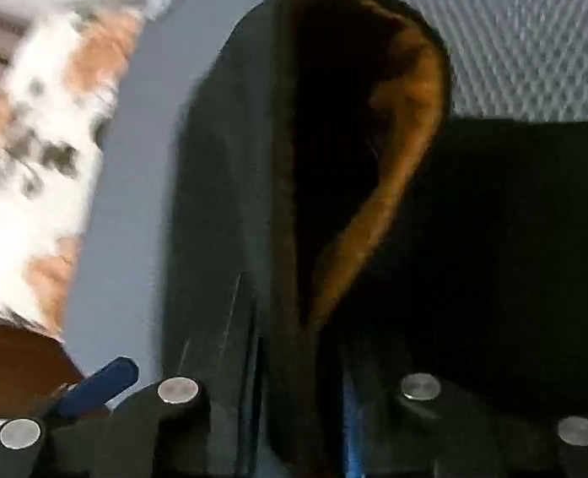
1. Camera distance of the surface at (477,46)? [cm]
~18.9 centimetres
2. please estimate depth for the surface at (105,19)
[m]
~0.886 metres
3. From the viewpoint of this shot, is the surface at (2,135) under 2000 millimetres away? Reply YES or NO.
YES
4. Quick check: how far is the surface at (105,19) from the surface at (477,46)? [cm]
~89.1 centimetres
